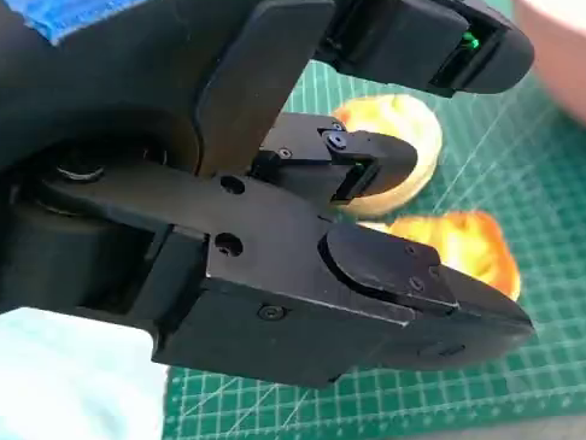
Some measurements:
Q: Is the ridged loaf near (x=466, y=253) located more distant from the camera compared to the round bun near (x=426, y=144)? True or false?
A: false
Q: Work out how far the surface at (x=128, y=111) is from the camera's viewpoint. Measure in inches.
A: 2.4 in
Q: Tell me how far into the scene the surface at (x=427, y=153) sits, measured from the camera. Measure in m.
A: 0.265 m
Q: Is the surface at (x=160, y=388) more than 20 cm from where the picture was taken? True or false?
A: true
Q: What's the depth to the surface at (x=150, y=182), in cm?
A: 6.6 cm
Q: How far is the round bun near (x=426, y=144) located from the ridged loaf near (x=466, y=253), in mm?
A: 88 mm
